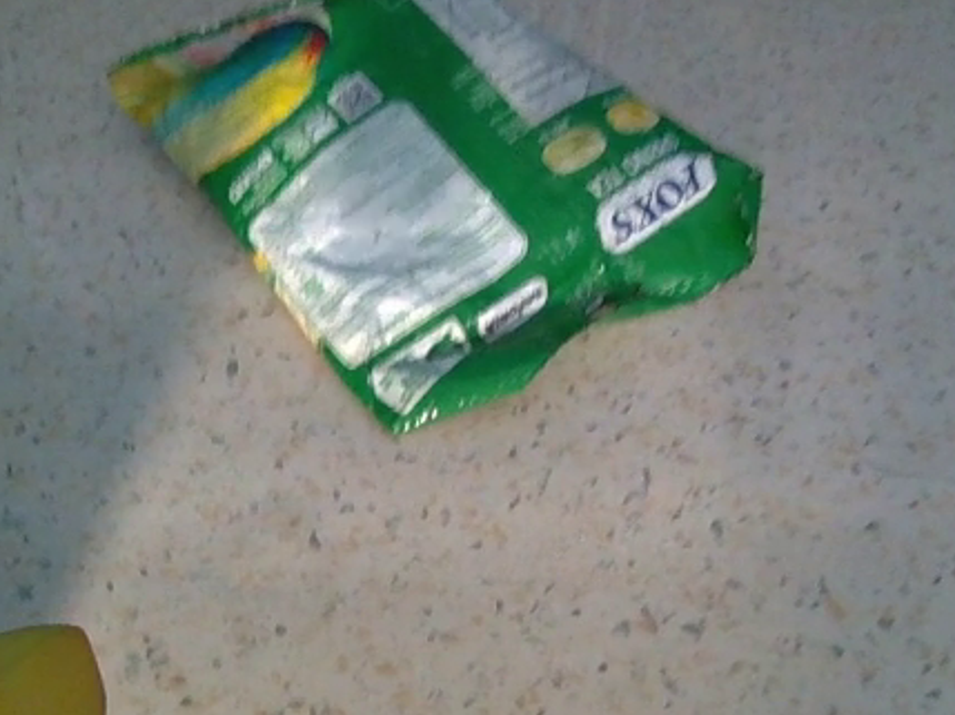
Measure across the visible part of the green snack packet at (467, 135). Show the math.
Real span ≈ 11.0 cm
Edges: (277, 290), (571, 52)
Apparent span = √((571 - 277)² + (290 - 52)²) = 378 px
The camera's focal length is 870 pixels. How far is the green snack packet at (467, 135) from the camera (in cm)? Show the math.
Depth = focal length × real span / apparent span = 870 × 11.0 / 378 = 25.3 cm
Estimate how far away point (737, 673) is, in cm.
17.4
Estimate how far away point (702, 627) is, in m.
0.181
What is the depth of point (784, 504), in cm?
20.2
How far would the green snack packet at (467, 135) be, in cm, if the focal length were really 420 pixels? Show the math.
Depth = focal length × real span / apparent span = 420 × 11.0 / 378 = 12.2 cm
